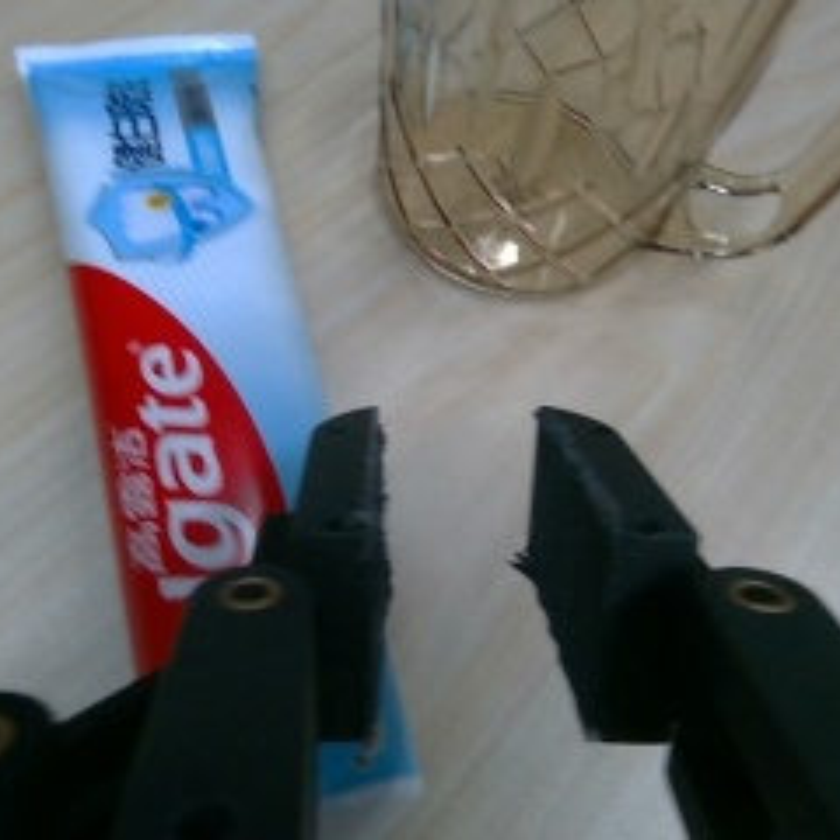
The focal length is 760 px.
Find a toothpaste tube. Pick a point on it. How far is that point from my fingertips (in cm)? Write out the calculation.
Where the fingertips would meet: at (456, 470), depth ≈ 11.4 cm
Toothpaste tube: at (204, 376), depth ≈ 13.3 cm
Ahead = object depth - fingertip depth = 13.3 - 11.4 = 1.9 cm
Right of the fingertips ≈ -4.2 cm
Down from the fingertips ≈ -1.5 cm
Total distance = sqrt(ahead^2 + right^2 + down^2) = sqrt(1.9^2 + (-4.2)^2 + (-1.5)^2) = 4.8 cm
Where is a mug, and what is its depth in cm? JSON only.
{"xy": [565, 99], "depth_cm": 13.3}
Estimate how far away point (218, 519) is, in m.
0.124
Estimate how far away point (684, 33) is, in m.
0.114
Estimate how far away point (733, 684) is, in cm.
6.2
